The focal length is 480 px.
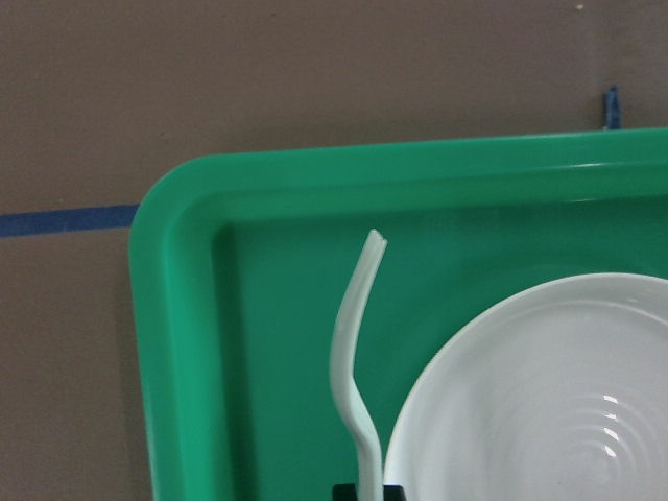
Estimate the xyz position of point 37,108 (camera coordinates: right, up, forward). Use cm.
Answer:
(-12.7, 6.2, 20.7)

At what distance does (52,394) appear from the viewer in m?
0.213

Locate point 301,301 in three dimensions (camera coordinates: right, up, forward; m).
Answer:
(-0.014, -0.021, 0.213)

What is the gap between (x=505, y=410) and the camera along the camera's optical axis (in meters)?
0.210

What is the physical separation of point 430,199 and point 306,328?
77 millimetres

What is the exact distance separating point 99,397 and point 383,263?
0.139 m

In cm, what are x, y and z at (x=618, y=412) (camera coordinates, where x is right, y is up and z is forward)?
(12.5, -7.0, 21.2)

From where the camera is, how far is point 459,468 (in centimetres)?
21.1

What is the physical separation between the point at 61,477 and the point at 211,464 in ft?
0.235

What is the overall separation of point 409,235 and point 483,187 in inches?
1.47

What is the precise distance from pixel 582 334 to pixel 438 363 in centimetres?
6.5

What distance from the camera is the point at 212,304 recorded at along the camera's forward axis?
0.211 meters

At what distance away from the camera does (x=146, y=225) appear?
0.598ft

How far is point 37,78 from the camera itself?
206mm

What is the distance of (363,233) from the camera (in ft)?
0.698

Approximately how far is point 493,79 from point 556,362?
0.416 feet

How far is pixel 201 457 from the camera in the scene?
0.198m

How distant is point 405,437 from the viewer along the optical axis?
0.206 metres
